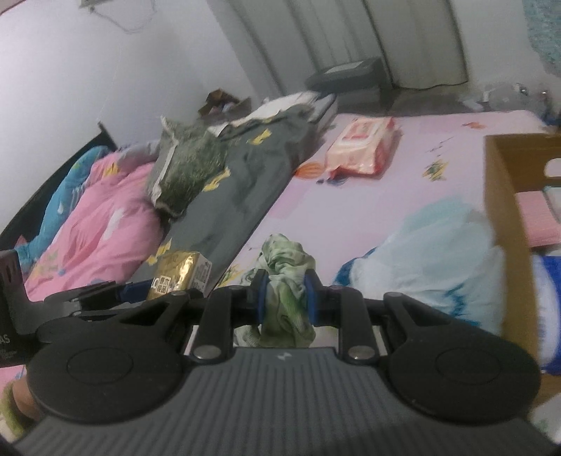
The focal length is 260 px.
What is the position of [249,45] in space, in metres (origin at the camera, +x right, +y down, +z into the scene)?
(-0.409, -1.826, 2.402)

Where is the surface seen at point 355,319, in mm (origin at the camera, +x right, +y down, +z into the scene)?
(20, 31, 72)

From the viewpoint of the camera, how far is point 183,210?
638mm

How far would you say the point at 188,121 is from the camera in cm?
266.6

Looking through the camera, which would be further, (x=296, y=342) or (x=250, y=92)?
(x=250, y=92)

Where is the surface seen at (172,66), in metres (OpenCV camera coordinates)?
(-1.276, -1.632, 2.368)

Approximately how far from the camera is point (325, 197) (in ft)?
1.641

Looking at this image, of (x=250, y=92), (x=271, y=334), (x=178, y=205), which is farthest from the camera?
(x=250, y=92)

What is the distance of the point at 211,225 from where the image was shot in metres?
0.474

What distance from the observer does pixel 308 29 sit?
206.4 cm

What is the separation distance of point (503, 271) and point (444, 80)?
92.85 inches

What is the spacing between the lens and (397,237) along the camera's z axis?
0.240 m

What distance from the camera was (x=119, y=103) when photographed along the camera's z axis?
2.008 meters

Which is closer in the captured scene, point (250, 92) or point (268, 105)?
point (268, 105)

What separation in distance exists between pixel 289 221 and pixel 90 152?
1.252 meters

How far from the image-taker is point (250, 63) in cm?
248.0

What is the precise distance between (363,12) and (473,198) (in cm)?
222.2

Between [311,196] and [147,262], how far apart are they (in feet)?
1.191

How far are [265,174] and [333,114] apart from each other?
1.095ft

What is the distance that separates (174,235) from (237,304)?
0.457m

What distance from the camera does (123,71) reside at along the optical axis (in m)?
1.960

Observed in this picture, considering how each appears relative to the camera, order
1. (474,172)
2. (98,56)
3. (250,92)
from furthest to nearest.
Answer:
(250,92) > (98,56) > (474,172)

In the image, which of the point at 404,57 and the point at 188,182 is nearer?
the point at 188,182
